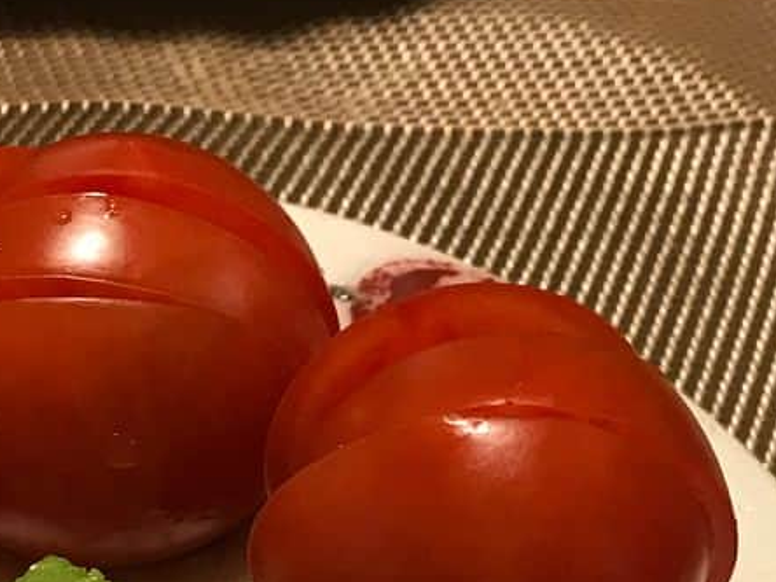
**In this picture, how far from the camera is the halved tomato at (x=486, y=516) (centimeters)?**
27.0 centimeters.

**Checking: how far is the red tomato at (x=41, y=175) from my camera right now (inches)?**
12.0 inches.

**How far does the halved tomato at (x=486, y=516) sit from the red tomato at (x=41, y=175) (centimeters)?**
6.9 centimeters.

